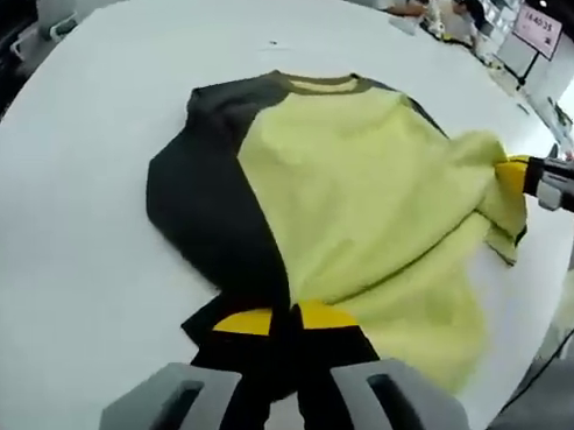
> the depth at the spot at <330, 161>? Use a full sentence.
The distance between the camera and the spot at <330, 161> comes out to 0.211 m.
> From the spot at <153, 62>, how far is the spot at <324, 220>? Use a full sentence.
distance from the spot at <153, 62> to the spot at <324, 220> is roughly 0.310 m
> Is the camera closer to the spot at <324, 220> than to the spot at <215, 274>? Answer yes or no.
no
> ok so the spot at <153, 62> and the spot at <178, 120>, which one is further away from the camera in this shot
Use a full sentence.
Between the spot at <153, 62> and the spot at <178, 120>, the one lying at greater depth is the spot at <153, 62>.
